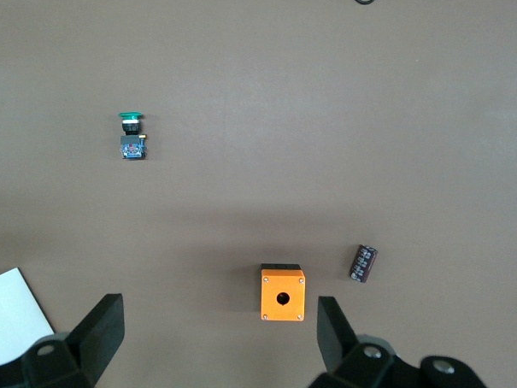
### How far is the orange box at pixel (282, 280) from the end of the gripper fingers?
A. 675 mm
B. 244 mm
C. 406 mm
C

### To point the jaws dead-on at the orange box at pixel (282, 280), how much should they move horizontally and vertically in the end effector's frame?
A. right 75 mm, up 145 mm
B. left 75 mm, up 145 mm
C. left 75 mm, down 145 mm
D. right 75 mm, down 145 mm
D

